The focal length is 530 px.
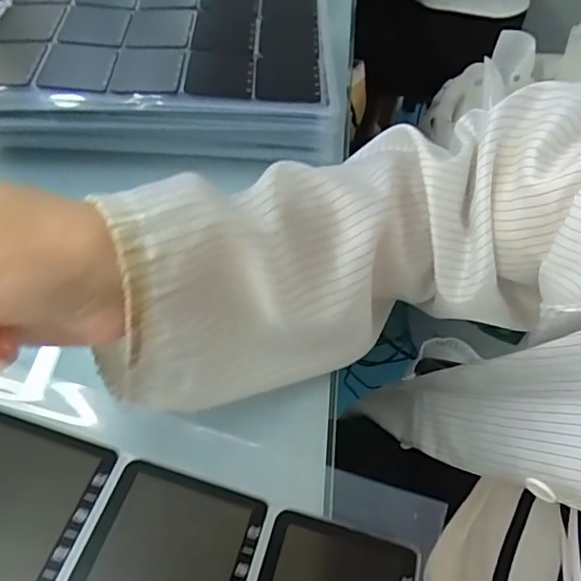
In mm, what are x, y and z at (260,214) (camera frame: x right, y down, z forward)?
(-13, -33, 230)

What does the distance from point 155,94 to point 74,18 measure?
5.25 inches

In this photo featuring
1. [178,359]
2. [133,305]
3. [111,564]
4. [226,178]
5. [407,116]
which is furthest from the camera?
[407,116]

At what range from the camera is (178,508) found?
0.571 feet

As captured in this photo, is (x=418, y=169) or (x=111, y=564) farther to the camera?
(x=418, y=169)

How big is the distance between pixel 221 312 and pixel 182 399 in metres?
0.051

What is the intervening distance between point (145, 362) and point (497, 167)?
0.217 m

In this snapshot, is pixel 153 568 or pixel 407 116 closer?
pixel 153 568

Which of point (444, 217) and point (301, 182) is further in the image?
point (444, 217)

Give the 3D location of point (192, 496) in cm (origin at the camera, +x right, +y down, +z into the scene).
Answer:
(-3.2, 6.8, 17.7)

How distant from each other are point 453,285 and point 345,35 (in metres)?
0.352

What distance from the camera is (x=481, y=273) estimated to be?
295 mm

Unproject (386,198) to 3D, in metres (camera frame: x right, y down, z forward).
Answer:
(0.050, -0.048, 0.274)

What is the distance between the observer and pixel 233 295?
0.232 meters

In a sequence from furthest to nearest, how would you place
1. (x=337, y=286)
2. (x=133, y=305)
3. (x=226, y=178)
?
1. (x=226, y=178)
2. (x=337, y=286)
3. (x=133, y=305)

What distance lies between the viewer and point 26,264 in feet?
0.606

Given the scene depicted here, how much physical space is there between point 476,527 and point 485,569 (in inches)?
1.00

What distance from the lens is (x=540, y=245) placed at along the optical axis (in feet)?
0.893

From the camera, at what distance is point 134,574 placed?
0.529ft

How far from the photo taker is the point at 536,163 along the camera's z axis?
26.5cm

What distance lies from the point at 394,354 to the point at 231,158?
1.523 feet

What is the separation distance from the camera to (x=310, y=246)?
25.8 cm

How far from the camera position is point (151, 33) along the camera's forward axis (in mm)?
431
